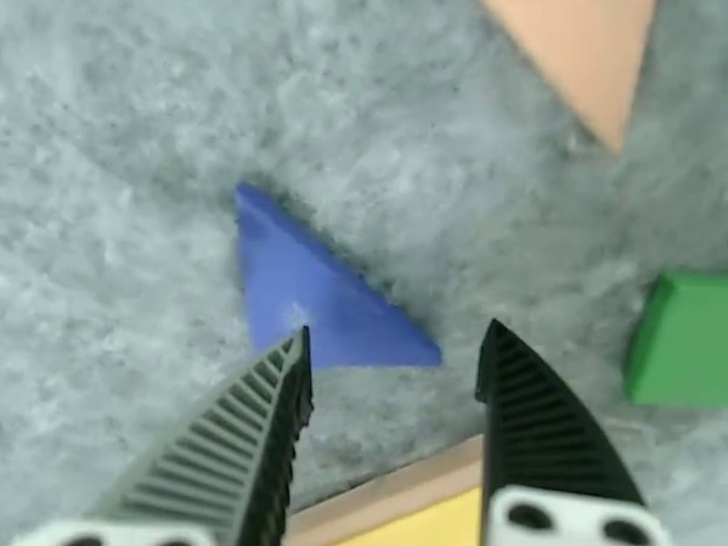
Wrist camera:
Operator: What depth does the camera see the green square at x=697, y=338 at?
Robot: 13.7 cm.
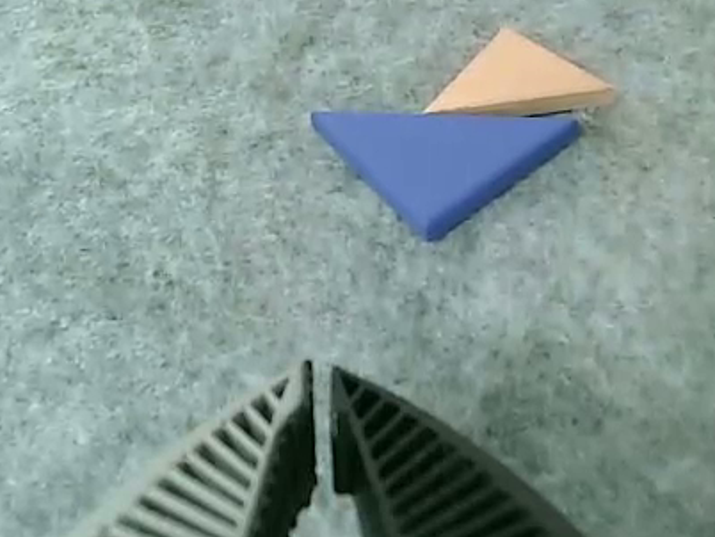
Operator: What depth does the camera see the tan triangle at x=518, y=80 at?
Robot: 19.9 cm.
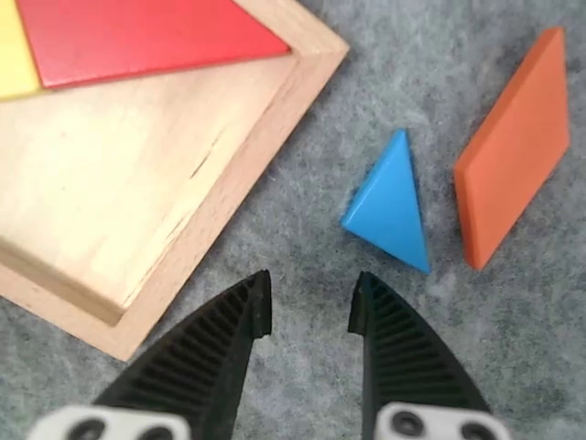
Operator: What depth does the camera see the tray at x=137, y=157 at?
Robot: 12.6 cm.
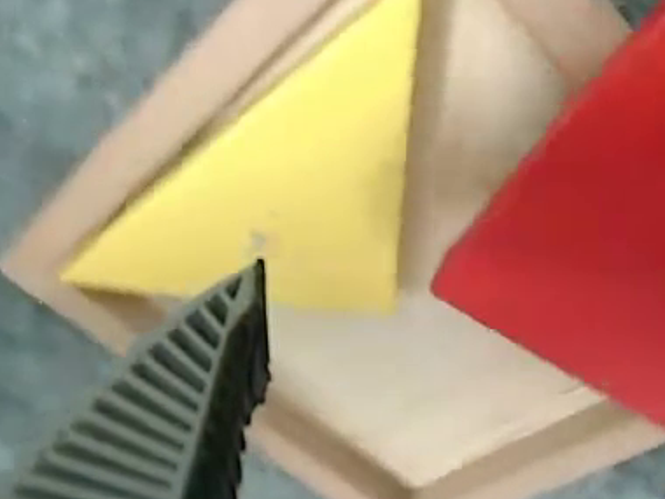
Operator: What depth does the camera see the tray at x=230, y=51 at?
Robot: 13.3 cm.
